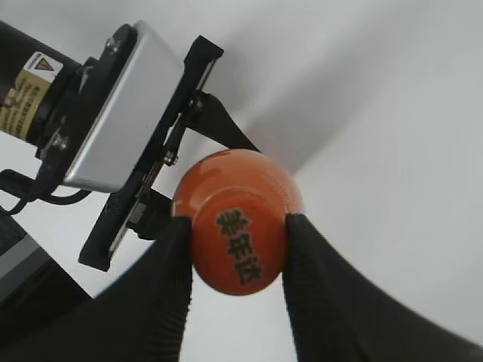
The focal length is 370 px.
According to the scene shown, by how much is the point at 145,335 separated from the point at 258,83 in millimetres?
299

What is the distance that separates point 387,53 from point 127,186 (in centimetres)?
25.7

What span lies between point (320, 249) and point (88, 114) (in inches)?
4.07

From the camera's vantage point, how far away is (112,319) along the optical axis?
67 mm

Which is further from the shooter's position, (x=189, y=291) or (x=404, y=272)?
(x=404, y=272)

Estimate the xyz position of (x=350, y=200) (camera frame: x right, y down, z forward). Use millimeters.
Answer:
(99, 32, 344)

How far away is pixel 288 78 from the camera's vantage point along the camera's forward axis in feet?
1.12

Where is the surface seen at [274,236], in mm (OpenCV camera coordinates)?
(9, 21, 109)

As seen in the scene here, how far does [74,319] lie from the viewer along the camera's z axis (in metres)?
0.07

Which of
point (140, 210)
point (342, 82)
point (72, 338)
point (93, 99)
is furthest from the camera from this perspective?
point (342, 82)

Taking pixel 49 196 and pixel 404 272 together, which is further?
pixel 404 272

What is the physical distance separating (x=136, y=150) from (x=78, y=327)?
0.10 m

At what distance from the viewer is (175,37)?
342 mm

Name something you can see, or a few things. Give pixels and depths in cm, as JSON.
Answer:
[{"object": "orange cap", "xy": [240, 241], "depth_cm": 10.7}]

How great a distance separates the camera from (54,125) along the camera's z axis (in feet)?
0.65

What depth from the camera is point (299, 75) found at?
340 millimetres

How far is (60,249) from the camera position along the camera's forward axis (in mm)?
353

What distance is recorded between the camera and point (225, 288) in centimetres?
10.9
